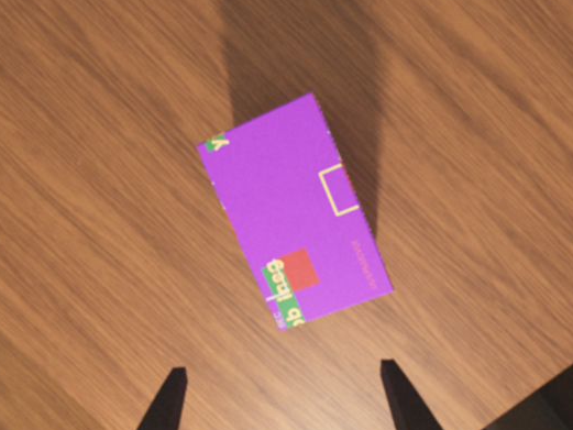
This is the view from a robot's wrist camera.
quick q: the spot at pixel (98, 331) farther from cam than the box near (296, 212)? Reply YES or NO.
YES.

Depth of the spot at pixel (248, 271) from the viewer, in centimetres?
31.0 cm.

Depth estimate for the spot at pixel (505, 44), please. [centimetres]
26.7 cm.

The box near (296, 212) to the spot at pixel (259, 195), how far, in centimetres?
2.0 cm.

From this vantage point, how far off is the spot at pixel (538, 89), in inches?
10.6 in.

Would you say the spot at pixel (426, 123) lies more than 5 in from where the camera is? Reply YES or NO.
YES.

